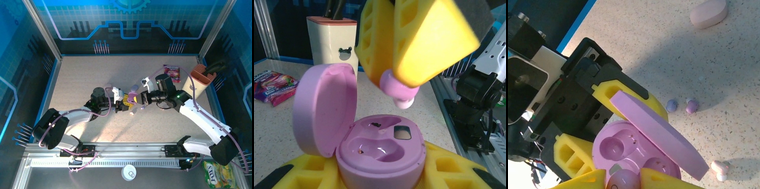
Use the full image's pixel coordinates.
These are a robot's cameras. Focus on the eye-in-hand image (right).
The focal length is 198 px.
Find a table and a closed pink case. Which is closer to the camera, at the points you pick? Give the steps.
Table: pixel (740, 73), depth ≈ 29.5 cm
Closed pink case: pixel (708, 12), depth ≈ 33.2 cm
Depths: 29.5 < 33.2
Closer to the camera: table
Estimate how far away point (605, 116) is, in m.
0.19
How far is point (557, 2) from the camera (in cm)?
62.8
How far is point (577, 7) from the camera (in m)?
0.67
